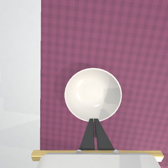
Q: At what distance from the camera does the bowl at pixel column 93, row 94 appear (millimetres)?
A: Around 294mm.
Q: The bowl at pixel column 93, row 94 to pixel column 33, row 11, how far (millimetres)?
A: Around 1158mm.
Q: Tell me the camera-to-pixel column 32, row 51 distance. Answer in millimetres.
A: Around 1098mm.
